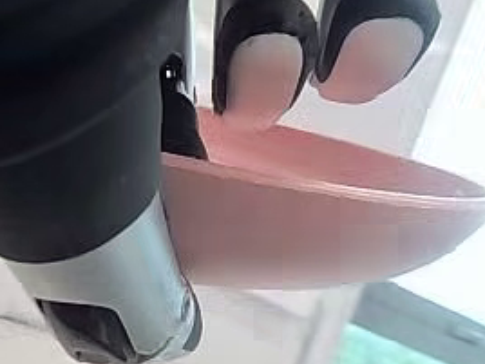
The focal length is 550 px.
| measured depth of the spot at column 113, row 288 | 0.084m |
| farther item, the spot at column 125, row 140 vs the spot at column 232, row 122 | the spot at column 232, row 122 |
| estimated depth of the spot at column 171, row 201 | 0.095m |
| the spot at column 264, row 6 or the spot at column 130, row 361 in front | the spot at column 130, row 361 |
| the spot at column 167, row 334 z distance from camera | 0.101m |
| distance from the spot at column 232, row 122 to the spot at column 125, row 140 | 0.095m |
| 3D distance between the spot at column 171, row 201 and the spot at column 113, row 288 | 0.019m |
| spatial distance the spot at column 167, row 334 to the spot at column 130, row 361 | 0.010m |
